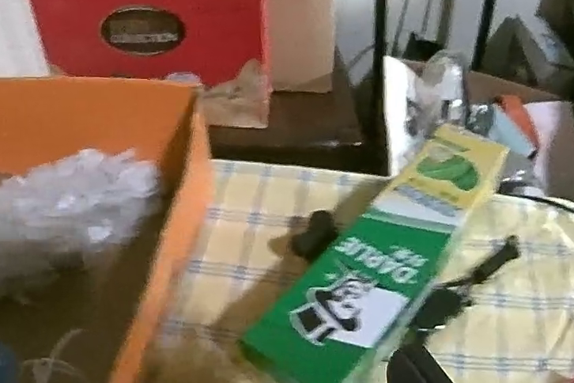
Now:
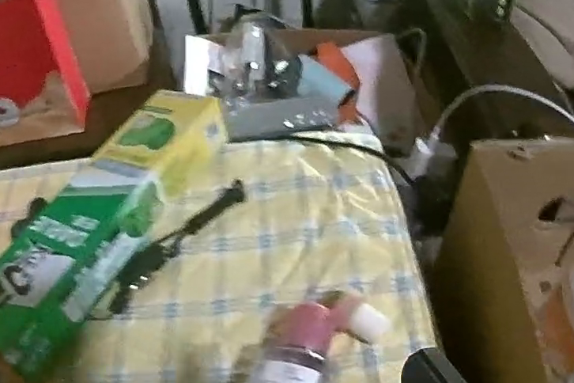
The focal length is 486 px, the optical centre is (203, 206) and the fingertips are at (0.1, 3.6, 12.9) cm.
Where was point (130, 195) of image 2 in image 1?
[450, 236]
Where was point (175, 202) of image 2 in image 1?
[459, 246]
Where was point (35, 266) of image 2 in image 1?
[358, 297]
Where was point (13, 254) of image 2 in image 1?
[323, 277]
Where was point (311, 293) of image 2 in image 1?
out of view
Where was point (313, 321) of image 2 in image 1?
out of view
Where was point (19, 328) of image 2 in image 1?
[343, 368]
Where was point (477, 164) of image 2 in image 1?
out of view
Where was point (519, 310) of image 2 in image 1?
out of view
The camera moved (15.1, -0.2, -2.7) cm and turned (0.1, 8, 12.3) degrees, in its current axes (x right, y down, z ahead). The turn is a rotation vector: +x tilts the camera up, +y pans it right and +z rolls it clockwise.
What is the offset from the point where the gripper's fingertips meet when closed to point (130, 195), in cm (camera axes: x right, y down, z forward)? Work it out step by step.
In image 1: (450, 236)
Lens distortion: too large to triangulate
Estimated depth ~ 29.8 cm
Right of the camera = (x - centre x) * depth / focal length = (130 - 203) * 29.8 / 486 = -4.5 cm
Down from the camera = (y - centre y) * depth / focal length = (195 - 206) * 29.8 / 486 = -0.7 cm
From the fingertips = (right, down, depth) - fingertips = (-4.5, -0.7, 29.8) - (0.1, 3.6, 12.9) = (-4.6, -4.3, 16.9) cm
Would the fingertips close on that exact spot? no
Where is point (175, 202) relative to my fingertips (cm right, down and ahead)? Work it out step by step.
In image 1: (459, 246)
Lens distortion: too large to triangulate
Estimated depth ~ 34.2 cm
Right of the camera = (x - centre x) * depth / focal length = (175 - 203) * 34.2 / 486 = -2.0 cm
Down from the camera = (y - centre y) * depth / focal length = (202 - 206) * 34.2 / 486 = -0.3 cm
From the fingertips = (right, down, depth) - fingertips = (-2.0, -0.3, 34.2) - (0.1, 3.6, 12.9) = (-2.1, -3.9, 21.3) cm
Would the fingertips close on that exact spot? no
